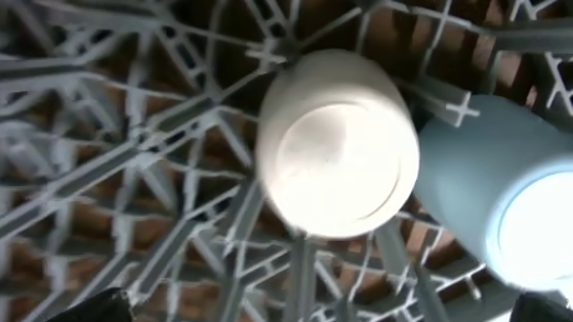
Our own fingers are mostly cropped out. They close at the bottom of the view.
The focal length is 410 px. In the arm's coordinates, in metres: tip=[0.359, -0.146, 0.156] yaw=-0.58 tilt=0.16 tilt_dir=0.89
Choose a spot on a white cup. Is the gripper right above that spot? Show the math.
White cup: at (336, 145)
Going straight down, the gripper lands at: (320, 215)
Error right in the image ≈ 0.006 m
Error up in the image ≈ 0.027 m
Image right, in the arm's axes = (cos(yaw), sin(yaw)) = (cos(-0.58), sin(-0.58)) = (0.836, -0.548)
Image up, in the arm's axes = (-sin(yaw), cos(yaw)) = (0.548, 0.836)
Move = error right · image right + error up · image up = 0.006 · (0.836, -0.548) + 0.027 · (0.548, 0.836) = (0.020, 0.019) m
Target = tip + move = (0.359, -0.146) + (0.020, 0.019) = (0.379, -0.127) m
Distance to move = √(0.020² + 0.019²) = 0.028 m
Lined up (within 0.02 m)? 0.028 ≥ 0.02, so no
